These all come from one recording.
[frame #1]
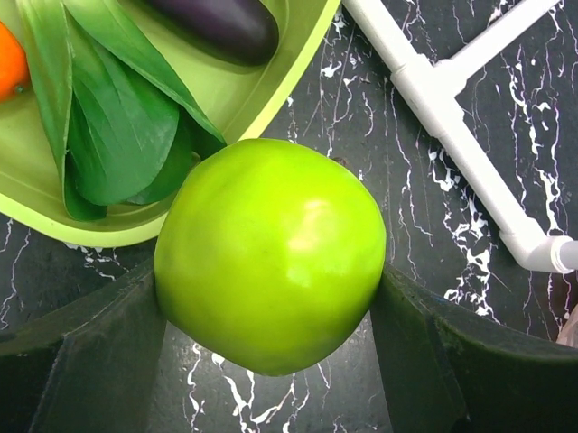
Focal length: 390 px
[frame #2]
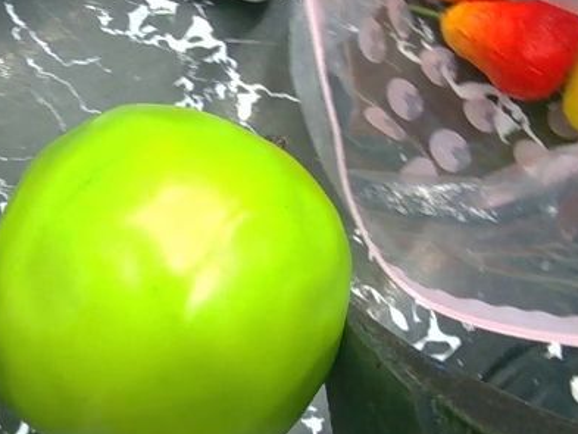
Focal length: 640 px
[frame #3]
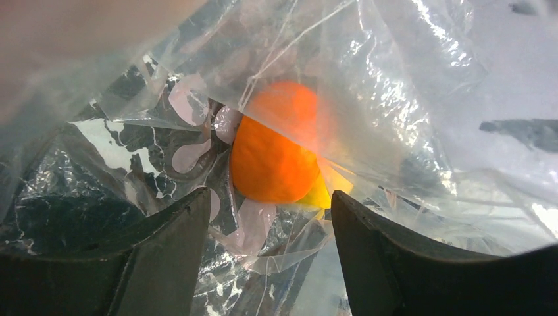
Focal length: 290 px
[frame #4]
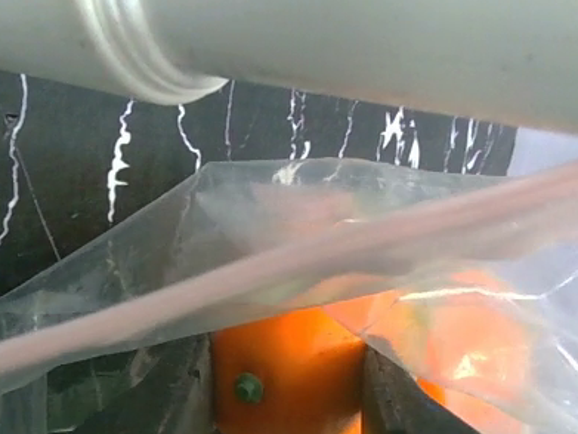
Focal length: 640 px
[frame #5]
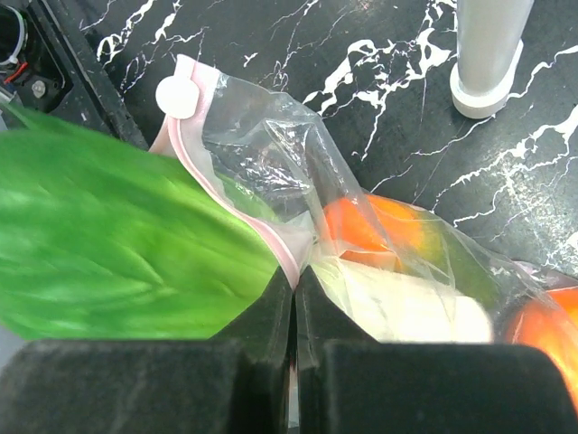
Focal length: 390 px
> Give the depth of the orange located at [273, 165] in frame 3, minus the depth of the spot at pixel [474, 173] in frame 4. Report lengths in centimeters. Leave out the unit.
-24.4
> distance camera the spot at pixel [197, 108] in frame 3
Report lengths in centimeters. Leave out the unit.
16.1
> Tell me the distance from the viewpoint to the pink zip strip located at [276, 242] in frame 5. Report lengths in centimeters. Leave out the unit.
12.4
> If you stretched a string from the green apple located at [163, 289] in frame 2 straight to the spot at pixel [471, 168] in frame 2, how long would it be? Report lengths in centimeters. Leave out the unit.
32.8
